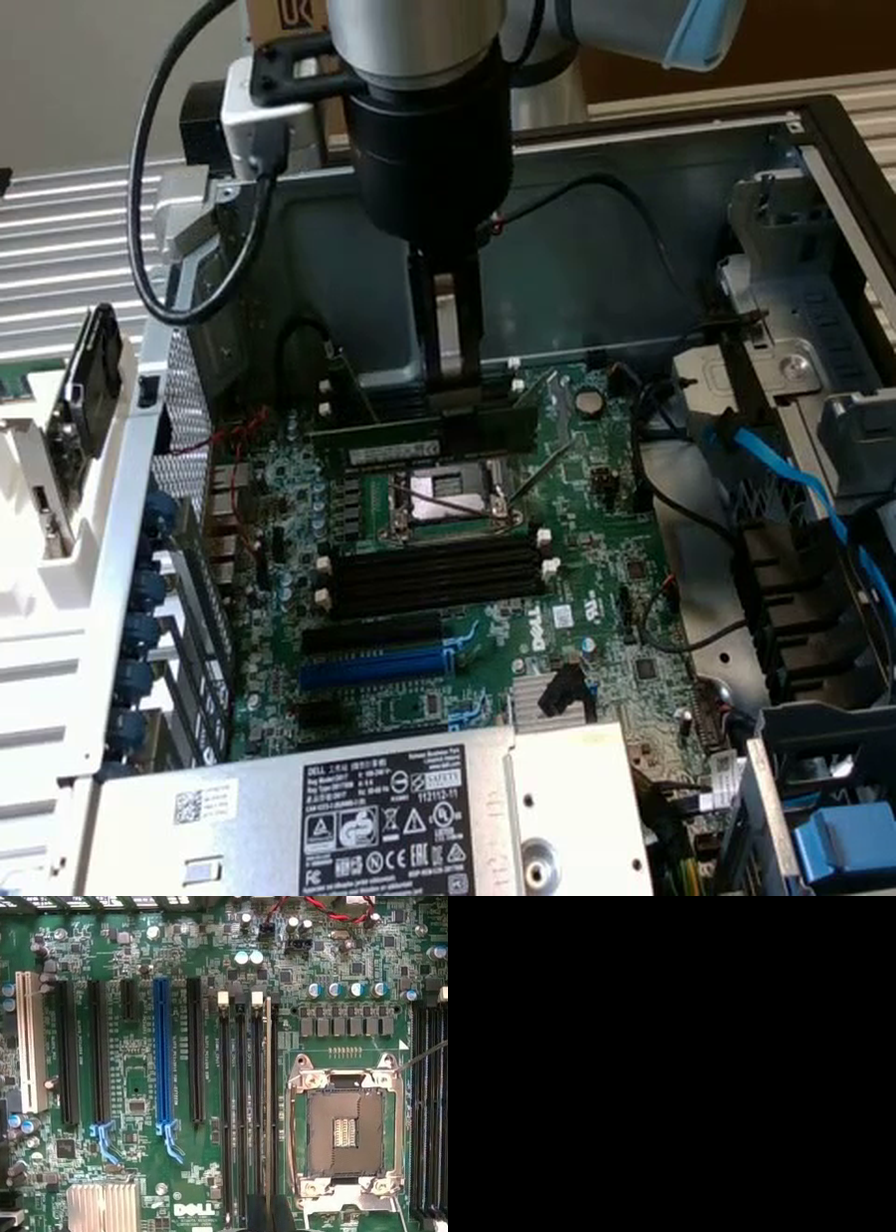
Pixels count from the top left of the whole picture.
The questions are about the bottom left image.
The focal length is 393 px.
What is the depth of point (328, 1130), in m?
0.258
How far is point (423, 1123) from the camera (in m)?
0.258
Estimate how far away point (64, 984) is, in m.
0.245
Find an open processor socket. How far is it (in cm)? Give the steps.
Position in the image: (346, 1130)
Edges: (345, 1069), (345, 1205)
Span in pixels = 1205 - 1069 = 136 px
Real span ≈ 8.8 cm
Depth = focal length · real span / span in pixels = 393 · 8.8 / 136 = 25.4 cm
